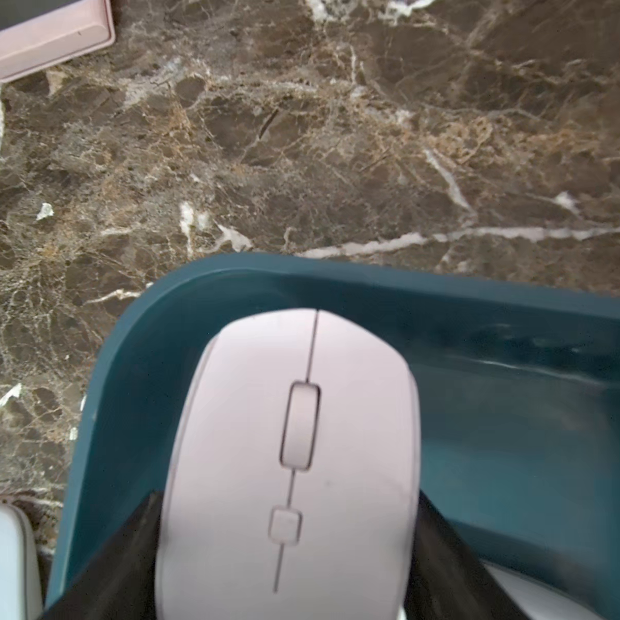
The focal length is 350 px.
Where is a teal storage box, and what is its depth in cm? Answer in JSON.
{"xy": [598, 420], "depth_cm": 14.5}
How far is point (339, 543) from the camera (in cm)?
7.2
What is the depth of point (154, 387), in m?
0.132
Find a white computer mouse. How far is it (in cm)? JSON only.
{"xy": [292, 498], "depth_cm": 7.3}
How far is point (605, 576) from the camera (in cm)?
14.0
